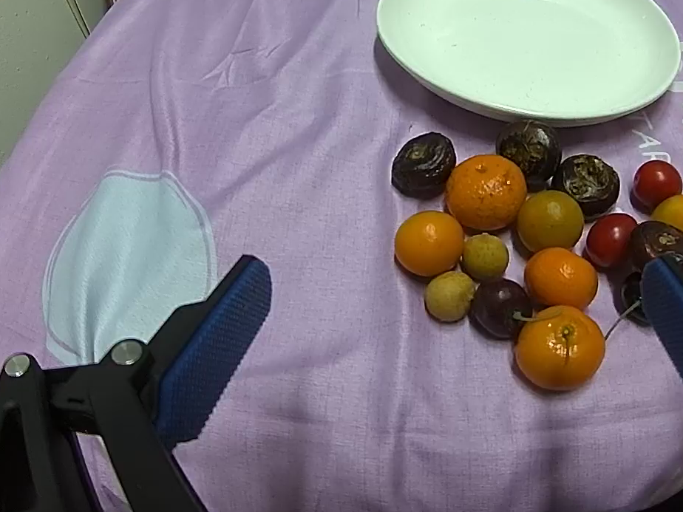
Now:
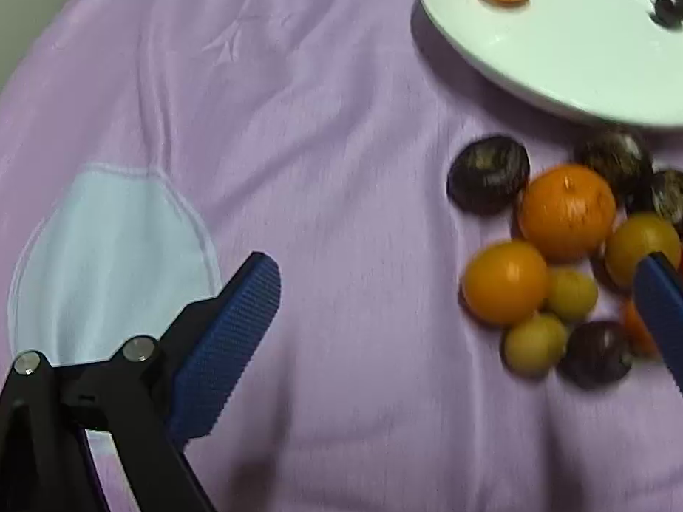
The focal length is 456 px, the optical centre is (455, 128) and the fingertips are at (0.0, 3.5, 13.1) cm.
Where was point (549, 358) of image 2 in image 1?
[458, 303]
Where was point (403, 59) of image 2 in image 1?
[365, 77]
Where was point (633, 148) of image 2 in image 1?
[542, 137]
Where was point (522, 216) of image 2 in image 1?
[448, 195]
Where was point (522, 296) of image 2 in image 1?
[438, 251]
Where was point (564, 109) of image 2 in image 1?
[490, 110]
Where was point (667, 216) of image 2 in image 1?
[575, 193]
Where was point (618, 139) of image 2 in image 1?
[528, 130]
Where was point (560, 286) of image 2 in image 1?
[472, 246]
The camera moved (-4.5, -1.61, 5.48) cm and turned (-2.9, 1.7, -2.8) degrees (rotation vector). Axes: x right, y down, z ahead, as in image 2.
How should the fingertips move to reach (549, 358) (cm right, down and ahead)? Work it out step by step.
Match in image 1: (458, 303)
Lens distortion: too large to triangulate
Depth by eye ~ 15.9 cm
Right of the camera ~ 3.7 cm
Down from the camera ~ 9.0 cm
From the fingertips = (right, down, depth) - fingertips = (3.7, 9.0, 15.9) - (0.0, 3.5, 13.1) = (3.7, 5.5, 2.8) cm
Would the fingertips close on that exact spot? no
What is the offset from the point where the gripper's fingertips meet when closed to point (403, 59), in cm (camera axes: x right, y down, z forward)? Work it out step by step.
Match in image 1: (365, 77)
Lens distortion: small
With the camera's turn undone = (365, 77) rotated by (2.9, -1.7, 2.8) degrees = (353, 48)
Shift in x = 353 - 403 = -50 px
Pixels from centre = 353 - 455 = -102 px
Depth = (focal length * move right - pixels from centre * move ahead) / shift = (456 * (-4.5) - (-102) * 5.48) / (-50) = (-2052 - (-558.96)) / (-50) = -1493.04 / (-50) = 29.9 cm
Right of the camera = (x - centre x) * depth / focal length = (403 - 455) * 29.9 / 456 = -3.4 cm
Down from the camera = (y - centre y) * depth / focal length = (59 - 128) * 29.9 / 456 = -4.5 cm
From the fingertips = (right, down, depth) - fingertips = (-3.4, -4.5, 29.9) - (0.0, 3.5, 13.1) = (-3.4, -8.0, 16.8) cm
Would the fingertips close on that exact spot? no
